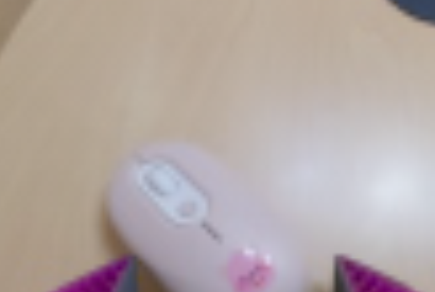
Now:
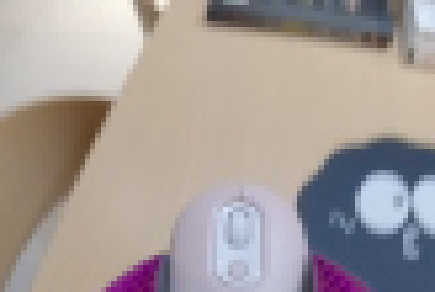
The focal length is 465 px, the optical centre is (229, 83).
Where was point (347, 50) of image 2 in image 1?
out of view
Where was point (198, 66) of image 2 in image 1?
out of view
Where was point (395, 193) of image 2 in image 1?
out of view
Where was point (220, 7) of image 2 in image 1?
out of view
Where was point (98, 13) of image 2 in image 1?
out of view
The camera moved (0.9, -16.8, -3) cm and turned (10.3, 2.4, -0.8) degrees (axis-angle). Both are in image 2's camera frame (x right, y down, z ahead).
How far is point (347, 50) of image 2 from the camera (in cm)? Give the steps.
Match in image 1: out of view, so can't triangulate
Estimated depth ≈ 59.6 cm
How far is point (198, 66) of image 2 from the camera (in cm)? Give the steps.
Match in image 1: out of view, so can't triangulate
Estimated depth ≈ 55.8 cm
